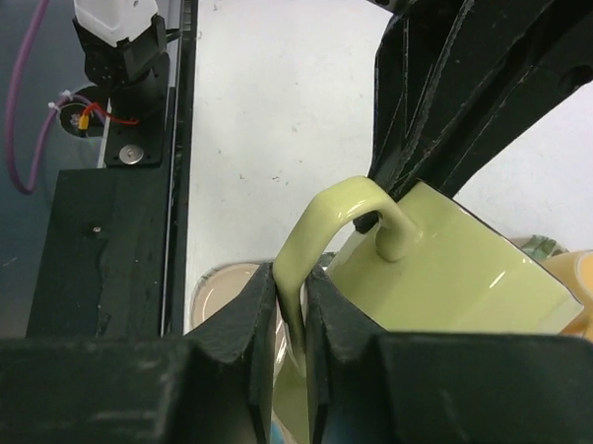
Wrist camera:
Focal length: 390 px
Under 30 centimetres from the camera, pixel (163, 129)? (Y/N) N
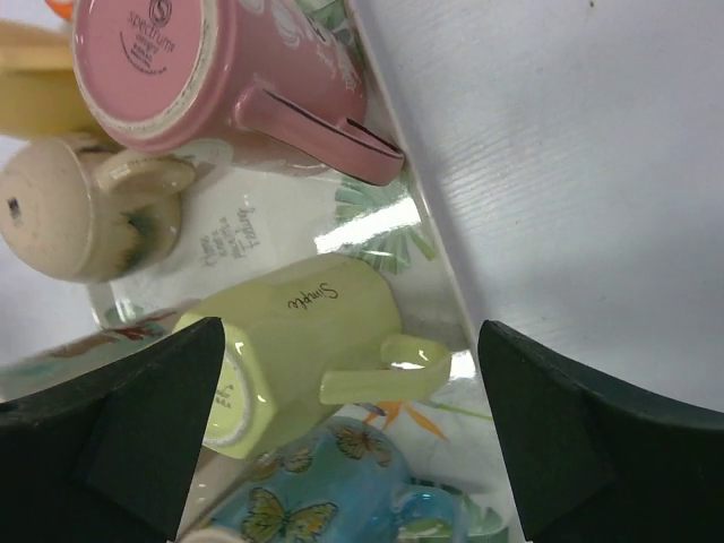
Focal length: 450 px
Under 8 centimetres from the camera, pixel (156, 126)? (Y/N) N
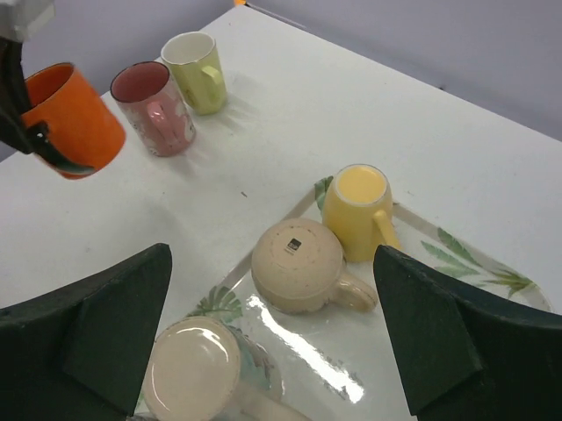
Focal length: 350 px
Under 35 centimetres from the camera, pixel (317, 156)? (Y/N) N
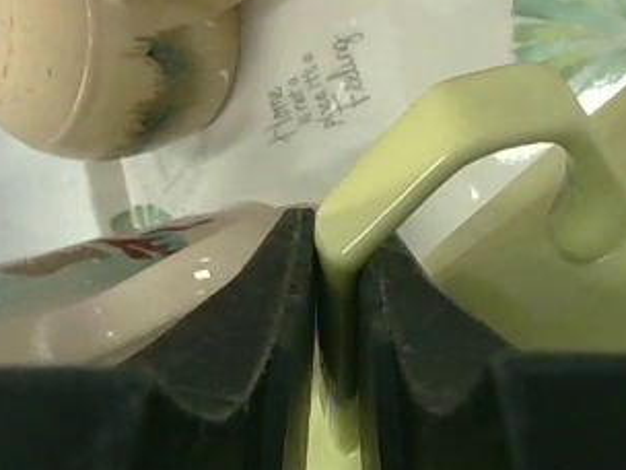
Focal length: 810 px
Under 6 centimetres from the camera, pixel (624, 141)? (Y/N) N
